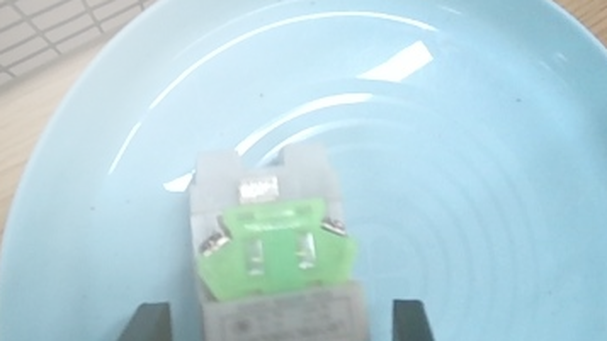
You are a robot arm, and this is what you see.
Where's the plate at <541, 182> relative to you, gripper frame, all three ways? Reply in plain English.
Getting the fingertips onto the plate at <541, 182> requires moving 3.0 in to the right, 1.2 in up and 1.5 in forward.
